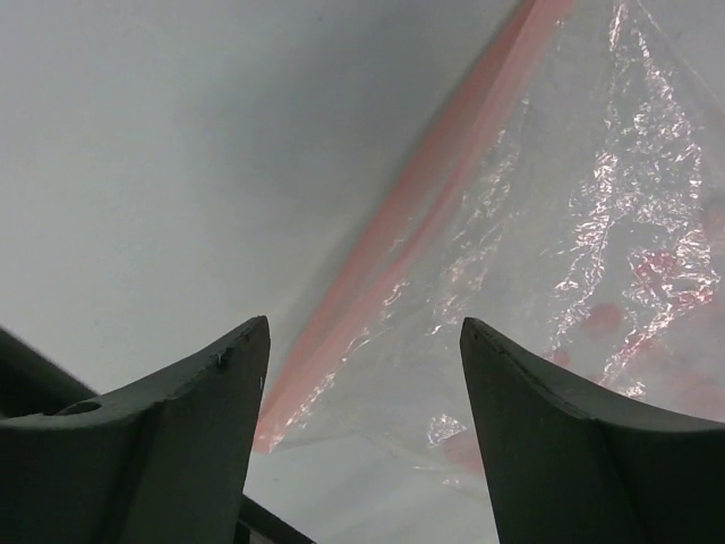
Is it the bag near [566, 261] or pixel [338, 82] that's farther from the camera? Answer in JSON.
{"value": "bag near [566, 261]"}
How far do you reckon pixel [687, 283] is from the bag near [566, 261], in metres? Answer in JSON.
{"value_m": 0.084}
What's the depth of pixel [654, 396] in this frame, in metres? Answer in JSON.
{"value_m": 0.303}
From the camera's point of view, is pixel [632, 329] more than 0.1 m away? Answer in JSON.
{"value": true}
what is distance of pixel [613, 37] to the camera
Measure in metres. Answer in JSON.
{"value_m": 0.179}
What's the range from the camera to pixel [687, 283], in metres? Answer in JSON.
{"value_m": 0.254}
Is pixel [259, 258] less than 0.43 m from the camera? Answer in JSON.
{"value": true}
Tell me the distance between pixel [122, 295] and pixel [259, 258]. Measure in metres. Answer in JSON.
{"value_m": 0.066}
